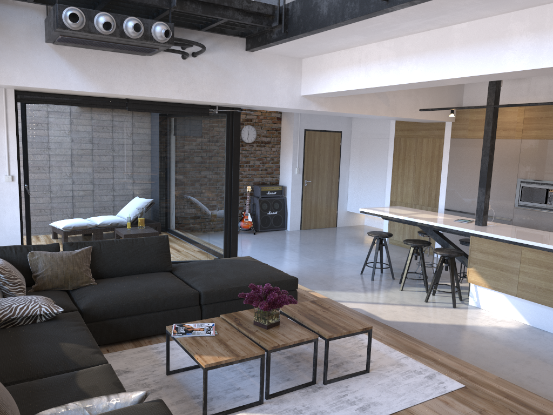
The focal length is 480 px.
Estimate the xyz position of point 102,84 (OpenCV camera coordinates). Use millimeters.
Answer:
(-1744, -1304, 4795)

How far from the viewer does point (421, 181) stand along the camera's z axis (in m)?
8.33

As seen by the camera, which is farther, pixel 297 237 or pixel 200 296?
pixel 297 237

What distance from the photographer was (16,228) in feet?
16.2

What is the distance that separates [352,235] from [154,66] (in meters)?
5.93

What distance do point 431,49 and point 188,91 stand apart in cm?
256

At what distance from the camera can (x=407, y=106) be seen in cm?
708

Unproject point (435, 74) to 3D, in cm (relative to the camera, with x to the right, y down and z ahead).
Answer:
(142, -126, 430)

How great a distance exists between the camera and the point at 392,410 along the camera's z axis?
2955 millimetres

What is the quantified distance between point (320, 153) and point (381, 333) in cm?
647

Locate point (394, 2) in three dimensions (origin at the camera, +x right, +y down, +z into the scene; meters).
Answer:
(0.89, -1.60, 3.60)

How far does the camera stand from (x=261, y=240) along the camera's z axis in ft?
29.5

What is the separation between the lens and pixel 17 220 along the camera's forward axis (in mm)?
4918

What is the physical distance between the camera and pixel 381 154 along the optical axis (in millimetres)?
9862

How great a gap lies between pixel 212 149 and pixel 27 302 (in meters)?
3.43

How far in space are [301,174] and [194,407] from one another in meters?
7.49

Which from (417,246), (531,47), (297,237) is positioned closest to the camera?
(531,47)

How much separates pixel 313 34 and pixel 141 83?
6.03ft

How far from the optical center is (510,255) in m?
5.12

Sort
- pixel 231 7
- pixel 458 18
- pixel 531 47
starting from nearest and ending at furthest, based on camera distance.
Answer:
1. pixel 531 47
2. pixel 458 18
3. pixel 231 7

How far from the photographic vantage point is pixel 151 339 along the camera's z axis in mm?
3900

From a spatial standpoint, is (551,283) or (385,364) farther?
(551,283)

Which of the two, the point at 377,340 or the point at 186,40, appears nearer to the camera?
the point at 377,340
